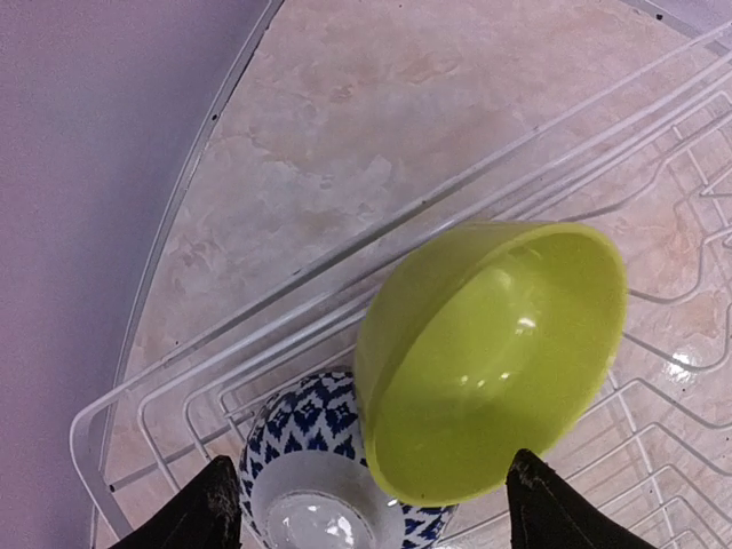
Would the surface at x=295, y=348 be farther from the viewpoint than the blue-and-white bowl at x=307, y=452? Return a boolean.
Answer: True
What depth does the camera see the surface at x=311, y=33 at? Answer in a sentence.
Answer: That's 235 mm.
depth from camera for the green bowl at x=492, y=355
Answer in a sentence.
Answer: I'd estimate 159 mm.
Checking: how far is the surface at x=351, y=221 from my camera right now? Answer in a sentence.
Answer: It's 225 mm away.
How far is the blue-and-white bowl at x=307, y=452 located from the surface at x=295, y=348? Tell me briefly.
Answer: 85 mm or so.
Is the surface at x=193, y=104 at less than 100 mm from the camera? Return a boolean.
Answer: False
